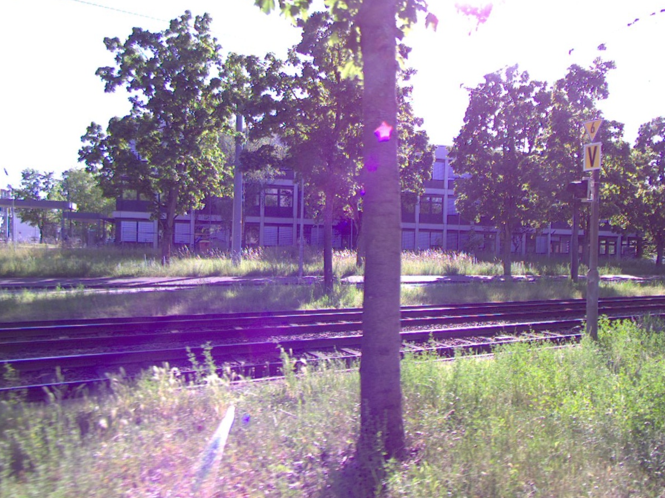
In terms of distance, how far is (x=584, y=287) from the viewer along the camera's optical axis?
68.1ft

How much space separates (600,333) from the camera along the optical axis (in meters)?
8.00

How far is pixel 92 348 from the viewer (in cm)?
817

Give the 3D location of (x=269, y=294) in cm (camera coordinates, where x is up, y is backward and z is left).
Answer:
(-120, -1472, 172)

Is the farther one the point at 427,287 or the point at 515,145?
the point at 515,145

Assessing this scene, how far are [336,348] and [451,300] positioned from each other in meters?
8.07

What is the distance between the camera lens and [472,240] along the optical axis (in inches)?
2114

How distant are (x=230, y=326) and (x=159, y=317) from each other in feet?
5.82

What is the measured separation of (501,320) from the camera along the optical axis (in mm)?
11922

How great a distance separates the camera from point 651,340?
7642mm

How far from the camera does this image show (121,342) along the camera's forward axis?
8671 mm

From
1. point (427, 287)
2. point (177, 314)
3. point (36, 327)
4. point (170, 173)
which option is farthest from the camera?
point (170, 173)

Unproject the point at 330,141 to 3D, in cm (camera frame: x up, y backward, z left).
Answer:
(316, -1647, 6)

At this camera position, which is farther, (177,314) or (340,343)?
(177,314)

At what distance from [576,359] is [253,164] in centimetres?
1136

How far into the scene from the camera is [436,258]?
123 feet

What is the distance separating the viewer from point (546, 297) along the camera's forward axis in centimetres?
1733

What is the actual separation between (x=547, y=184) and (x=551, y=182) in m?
0.16

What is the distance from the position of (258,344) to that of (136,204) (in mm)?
49011

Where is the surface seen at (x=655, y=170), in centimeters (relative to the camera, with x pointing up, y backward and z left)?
(677, -4902, -2912)

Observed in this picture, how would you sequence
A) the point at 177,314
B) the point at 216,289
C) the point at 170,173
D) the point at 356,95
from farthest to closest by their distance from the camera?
the point at 170,173 > the point at 216,289 > the point at 177,314 > the point at 356,95

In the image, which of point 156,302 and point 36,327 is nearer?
point 36,327

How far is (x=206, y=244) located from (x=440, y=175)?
30.8m
